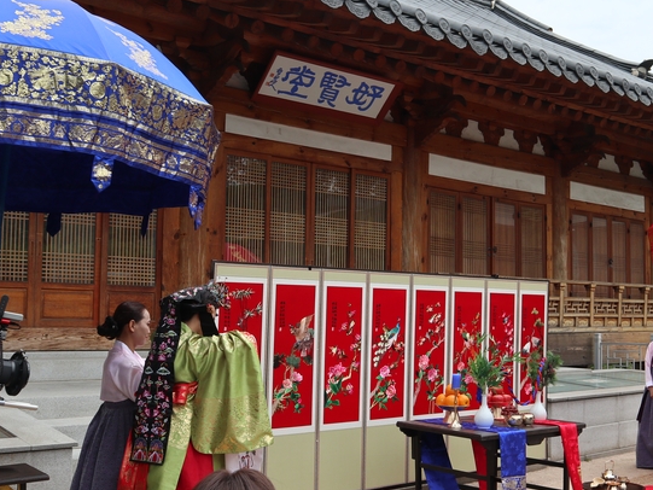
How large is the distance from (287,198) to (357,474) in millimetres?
3079

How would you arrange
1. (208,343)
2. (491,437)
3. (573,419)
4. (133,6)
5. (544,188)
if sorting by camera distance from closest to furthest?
(208,343) < (491,437) < (133,6) < (573,419) < (544,188)

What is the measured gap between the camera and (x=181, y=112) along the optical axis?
3328mm

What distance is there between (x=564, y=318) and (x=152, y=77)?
8394mm

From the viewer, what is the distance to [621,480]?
21.1 feet

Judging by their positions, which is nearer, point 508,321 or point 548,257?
point 508,321

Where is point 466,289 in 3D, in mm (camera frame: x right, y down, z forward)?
(1234, 388, 7036)

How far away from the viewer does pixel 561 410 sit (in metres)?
8.26

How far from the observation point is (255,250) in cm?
808

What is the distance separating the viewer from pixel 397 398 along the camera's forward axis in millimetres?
6667

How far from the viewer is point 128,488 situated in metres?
4.26

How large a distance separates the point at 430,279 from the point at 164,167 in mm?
3920

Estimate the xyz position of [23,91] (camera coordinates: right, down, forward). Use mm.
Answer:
(-1056, -541, 2991)

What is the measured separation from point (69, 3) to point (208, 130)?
743 mm

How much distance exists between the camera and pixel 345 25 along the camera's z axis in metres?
6.79

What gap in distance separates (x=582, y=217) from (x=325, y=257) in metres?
4.47

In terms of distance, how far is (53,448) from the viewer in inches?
193

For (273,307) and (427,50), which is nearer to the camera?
(273,307)

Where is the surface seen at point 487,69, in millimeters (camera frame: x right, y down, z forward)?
(1548, -1693, 7695)

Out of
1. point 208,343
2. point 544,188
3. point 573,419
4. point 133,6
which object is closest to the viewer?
point 208,343

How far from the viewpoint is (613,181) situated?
454 inches

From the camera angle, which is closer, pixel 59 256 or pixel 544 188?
pixel 59 256

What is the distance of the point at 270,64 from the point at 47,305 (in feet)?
9.57
